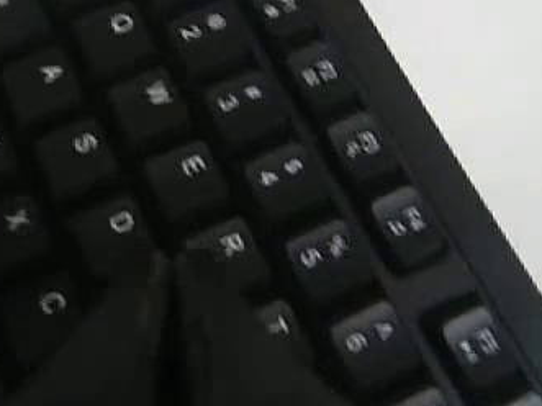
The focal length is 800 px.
[request] Give the horizontal offset in the image from the fingertips to the keyboard at pixel 130,59. Reply in plain English.
[reply] It's 0.7 centimeters to the left.
[request] From where this photo was taken, how far away is the keyboard at pixel 130,59? Reply in plain English.
[reply] Roughly 17.6 centimeters.
[request] camera view, up or down, to get the fingers pointed at the keyboard at pixel 130,59
Reply in plain English.
[reply] Up from the camera's view.
